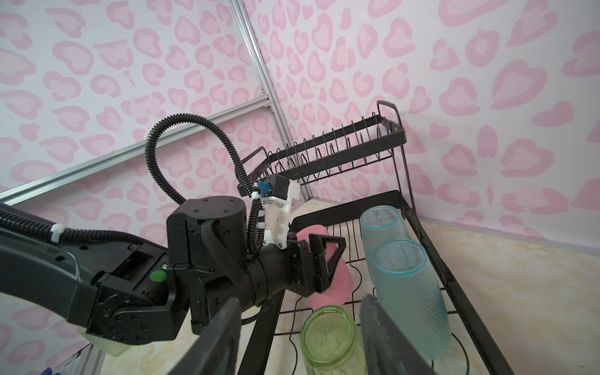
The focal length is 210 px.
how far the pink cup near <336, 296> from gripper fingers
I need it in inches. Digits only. 9.6
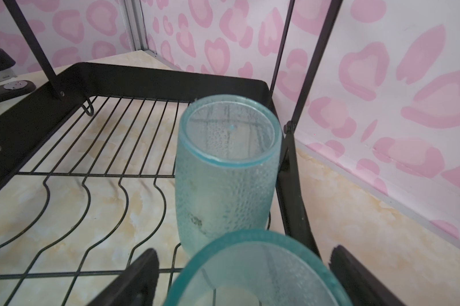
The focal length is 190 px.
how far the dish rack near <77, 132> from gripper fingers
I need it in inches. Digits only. 11.1
